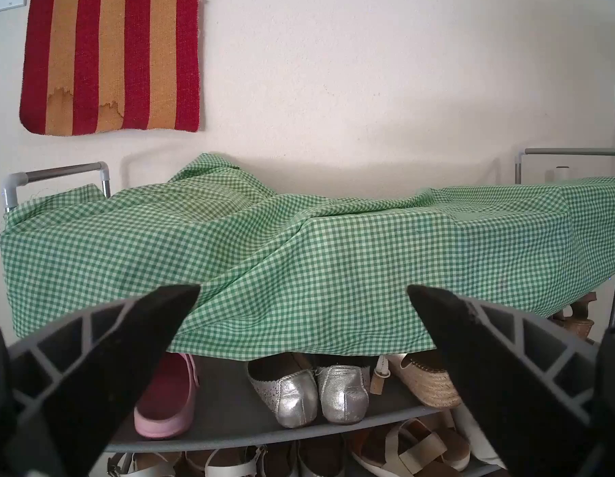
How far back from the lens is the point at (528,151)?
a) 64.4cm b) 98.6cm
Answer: a)
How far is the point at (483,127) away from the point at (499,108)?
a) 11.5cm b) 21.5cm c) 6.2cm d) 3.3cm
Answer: c)
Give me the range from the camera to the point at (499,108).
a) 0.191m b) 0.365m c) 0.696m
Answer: c)
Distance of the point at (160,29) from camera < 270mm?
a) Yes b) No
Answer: b)
